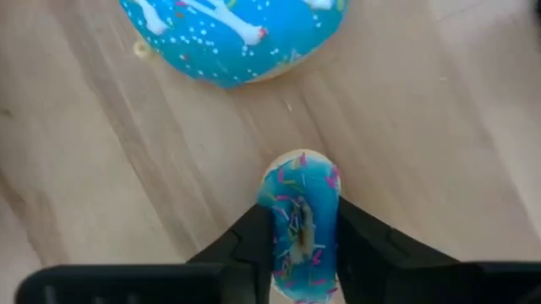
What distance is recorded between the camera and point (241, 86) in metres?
0.115

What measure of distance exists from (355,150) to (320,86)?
3.2cm

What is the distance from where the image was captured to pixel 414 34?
0.122 meters

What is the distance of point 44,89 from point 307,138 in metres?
0.109

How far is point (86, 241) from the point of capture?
0.109 m

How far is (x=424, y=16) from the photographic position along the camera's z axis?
0.123 metres

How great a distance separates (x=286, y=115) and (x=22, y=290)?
0.096 metres

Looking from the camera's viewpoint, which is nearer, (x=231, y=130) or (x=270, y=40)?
(x=270, y=40)

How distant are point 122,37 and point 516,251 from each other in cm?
19.7

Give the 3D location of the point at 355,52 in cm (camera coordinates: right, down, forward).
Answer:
(3.6, -4.5, 12.0)

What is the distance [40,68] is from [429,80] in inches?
6.50

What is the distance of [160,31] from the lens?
8.7cm

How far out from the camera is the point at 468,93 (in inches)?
4.85

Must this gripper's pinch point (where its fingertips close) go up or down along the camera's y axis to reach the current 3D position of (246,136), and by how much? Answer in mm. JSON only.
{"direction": "up", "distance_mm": 27}

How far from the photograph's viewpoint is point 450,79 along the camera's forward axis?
0.123 meters

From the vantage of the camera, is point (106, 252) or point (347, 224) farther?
point (106, 252)

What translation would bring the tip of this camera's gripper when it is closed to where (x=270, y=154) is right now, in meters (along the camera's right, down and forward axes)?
(-0.011, -0.019, 0.006)

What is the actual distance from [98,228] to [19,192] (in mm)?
34

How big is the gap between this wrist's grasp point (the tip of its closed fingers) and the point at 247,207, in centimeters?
2.1

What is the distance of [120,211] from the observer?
110 millimetres

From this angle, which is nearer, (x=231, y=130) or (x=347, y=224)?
(x=347, y=224)

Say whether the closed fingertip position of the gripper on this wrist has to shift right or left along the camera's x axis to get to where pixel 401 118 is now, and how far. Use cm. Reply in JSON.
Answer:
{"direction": "right", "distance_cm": 4.7}

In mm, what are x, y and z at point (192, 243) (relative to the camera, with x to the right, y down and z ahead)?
(-33, 36, 112)

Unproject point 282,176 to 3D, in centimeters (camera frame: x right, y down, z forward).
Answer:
(0.3, 0.7, 9.1)

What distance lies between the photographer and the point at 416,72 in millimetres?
121
